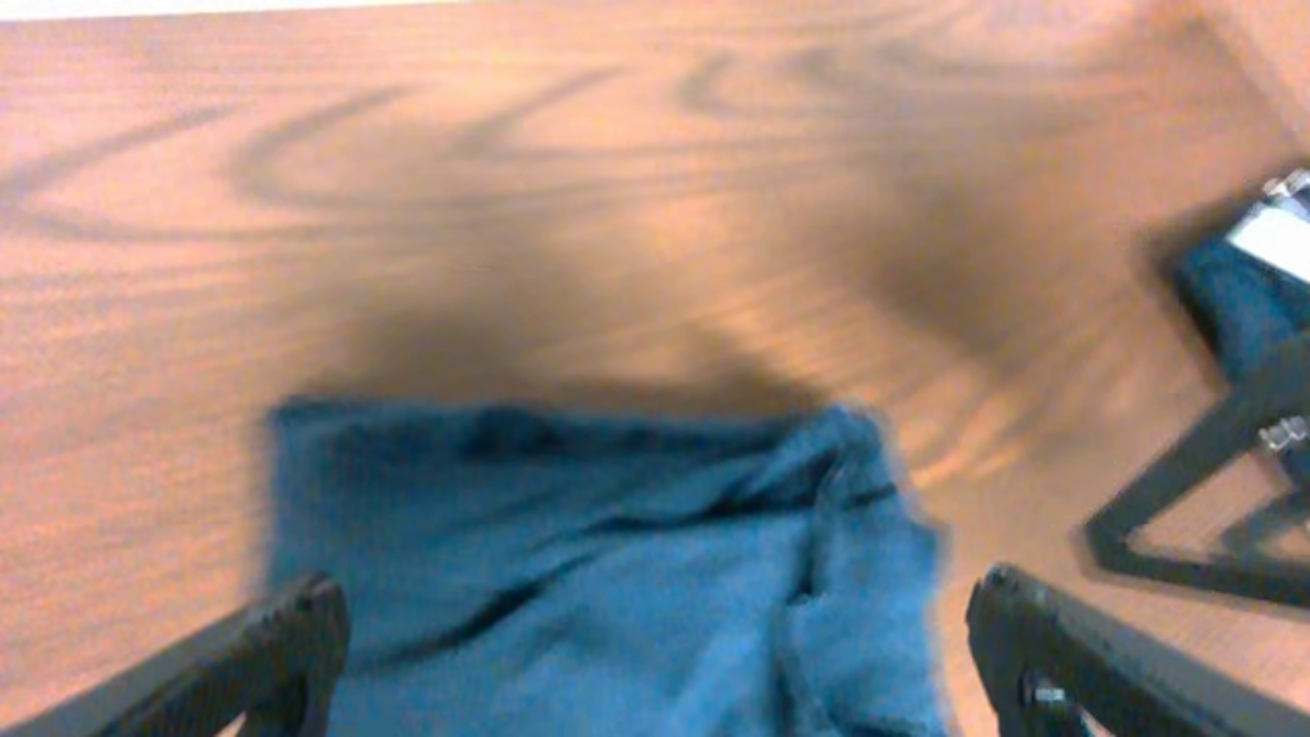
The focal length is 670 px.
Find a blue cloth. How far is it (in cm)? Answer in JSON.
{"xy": [621, 576], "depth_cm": 25.6}
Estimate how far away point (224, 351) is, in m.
0.276
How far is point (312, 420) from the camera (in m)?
0.259
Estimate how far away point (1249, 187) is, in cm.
51.9
